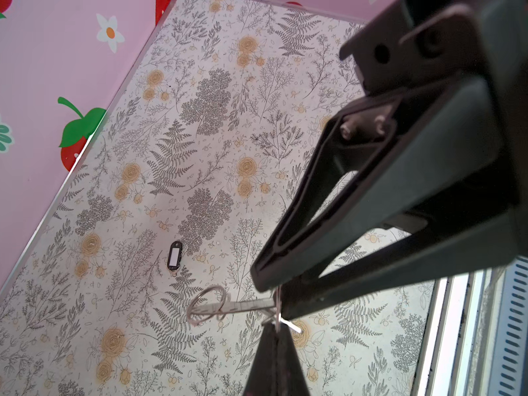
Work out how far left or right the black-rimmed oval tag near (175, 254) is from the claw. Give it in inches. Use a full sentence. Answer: Taken left-right from the claw, the black-rimmed oval tag near (175, 254) is located 7.1 in left.
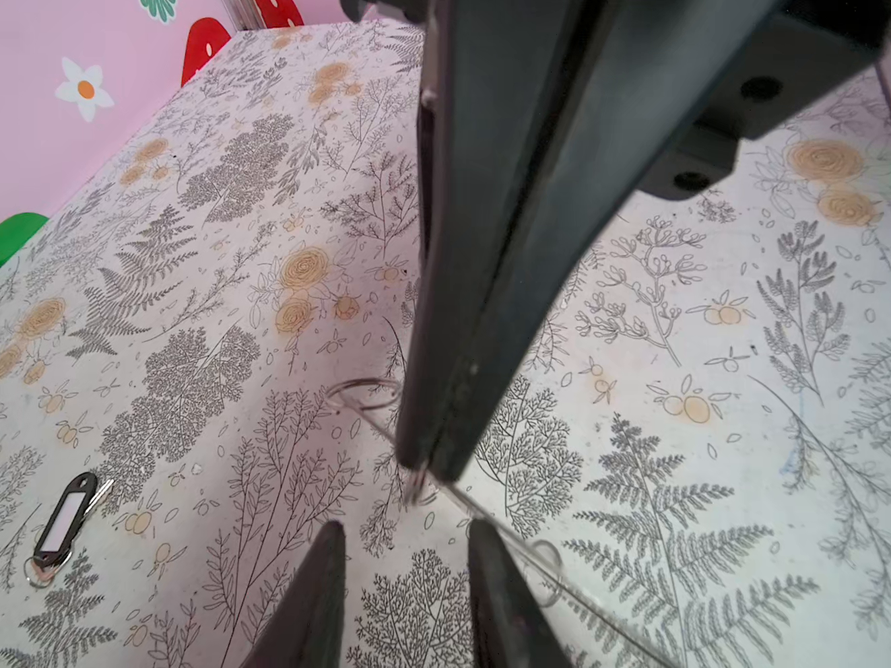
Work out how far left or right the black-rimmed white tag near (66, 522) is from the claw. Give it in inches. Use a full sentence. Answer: Taken left-right from the claw, the black-rimmed white tag near (66, 522) is located 7.8 in left.
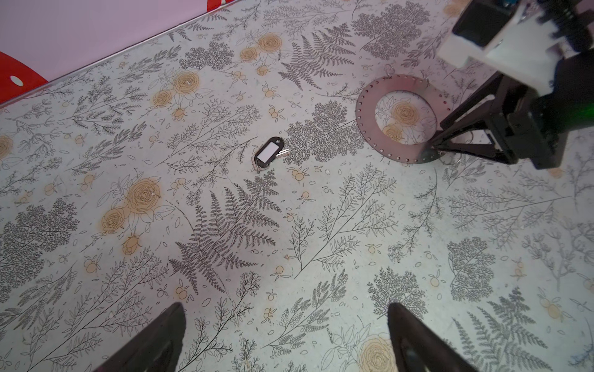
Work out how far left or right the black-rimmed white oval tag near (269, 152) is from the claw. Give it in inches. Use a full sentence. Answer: Taken left-right from the claw, the black-rimmed white oval tag near (269, 152) is located 0.9 in left.
